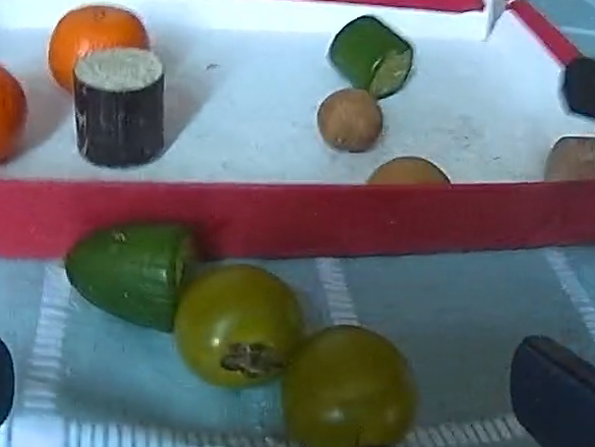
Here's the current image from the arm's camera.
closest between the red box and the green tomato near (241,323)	the green tomato
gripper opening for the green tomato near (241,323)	3.3 cm
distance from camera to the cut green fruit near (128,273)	20.6 cm
